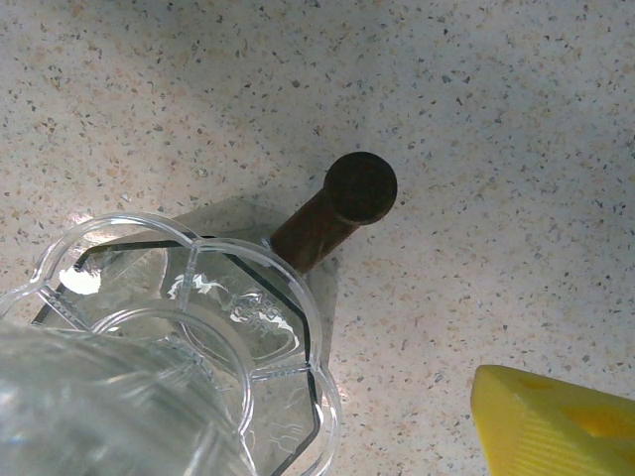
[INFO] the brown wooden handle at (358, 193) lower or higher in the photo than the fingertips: higher
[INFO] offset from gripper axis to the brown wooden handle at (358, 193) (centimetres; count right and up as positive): [0.9, 3.9]
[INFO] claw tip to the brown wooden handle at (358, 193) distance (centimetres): 4.8
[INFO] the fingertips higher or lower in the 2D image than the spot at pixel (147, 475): higher
